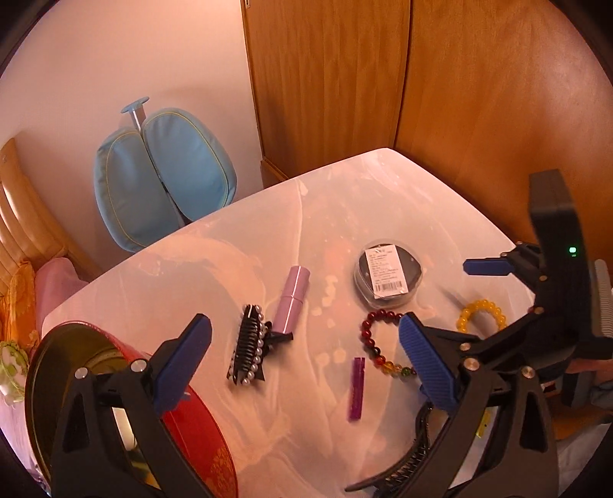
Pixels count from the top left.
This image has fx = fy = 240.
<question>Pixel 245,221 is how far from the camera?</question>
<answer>31.8 cm.</answer>
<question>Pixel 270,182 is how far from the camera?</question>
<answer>113.4 cm.</answer>
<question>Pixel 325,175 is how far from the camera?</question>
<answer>37.7 cm.</answer>
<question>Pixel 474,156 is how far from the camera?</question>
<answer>30.8 cm.</answer>
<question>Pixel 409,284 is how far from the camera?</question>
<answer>22.1 cm.</answer>
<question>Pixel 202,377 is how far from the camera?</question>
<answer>19.3 cm.</answer>
